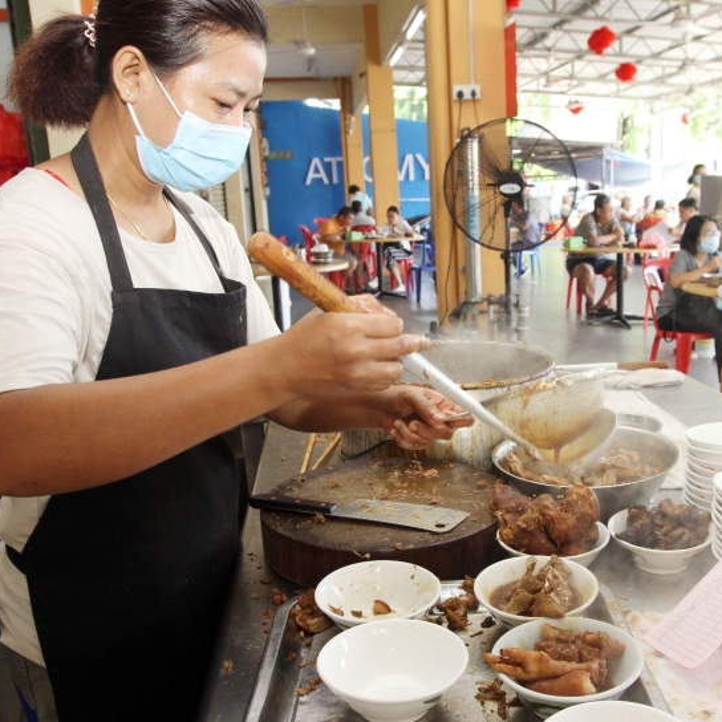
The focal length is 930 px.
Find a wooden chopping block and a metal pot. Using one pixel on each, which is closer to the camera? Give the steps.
Wooden chopping block: at (384, 542), depth ≈ 136.1 cm
Metal pot: at (474, 378), depth ≈ 183.7 cm
Comparison: 136.1 < 183.7
Answer: wooden chopping block
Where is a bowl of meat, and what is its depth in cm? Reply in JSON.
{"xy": [603, 474], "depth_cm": 163.8}
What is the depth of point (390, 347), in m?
1.147
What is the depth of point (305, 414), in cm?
159.1
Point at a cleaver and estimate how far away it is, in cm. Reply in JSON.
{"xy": [368, 511], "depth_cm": 143.7}
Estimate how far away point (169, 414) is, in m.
1.121
